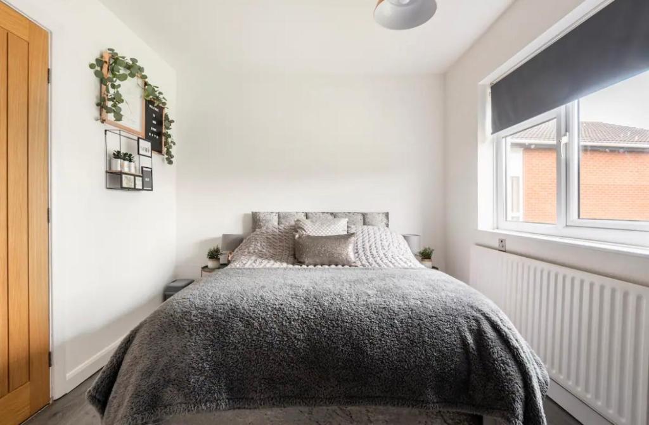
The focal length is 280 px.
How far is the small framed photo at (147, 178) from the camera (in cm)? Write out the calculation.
Endpoints: (146, 167), (147, 190)
Physical size ≈ 19.5 cm
Apparent size = √((147 − 146)² + (190 − 167)²) = 23 px
Depth = focal length × physical size / apparent size = 280 × 19.5 / 23 = 237.4 cm
